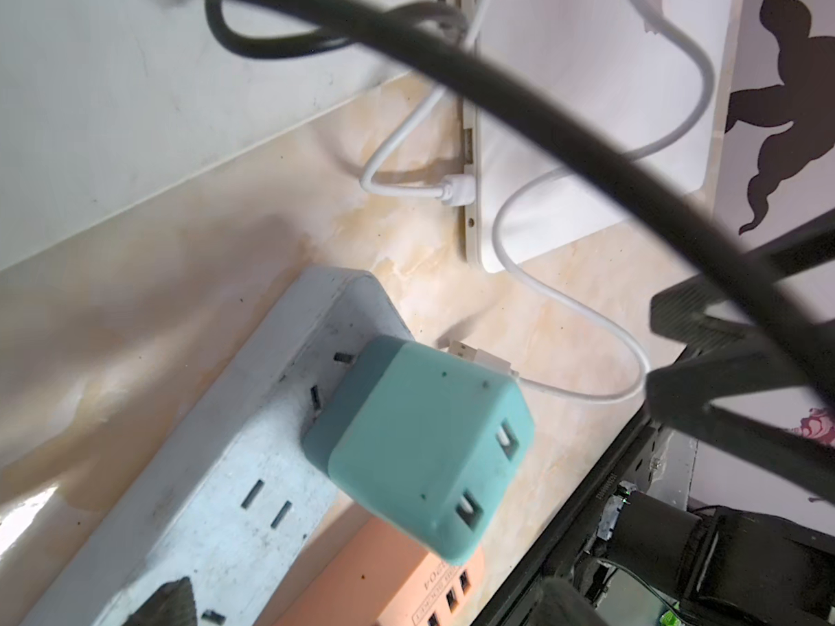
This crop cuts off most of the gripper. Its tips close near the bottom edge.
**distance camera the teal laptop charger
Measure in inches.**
4.3 in

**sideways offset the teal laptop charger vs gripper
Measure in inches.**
right: 0.6 in

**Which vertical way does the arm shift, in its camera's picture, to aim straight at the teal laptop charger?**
up

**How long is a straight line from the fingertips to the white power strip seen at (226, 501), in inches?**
1.6 in

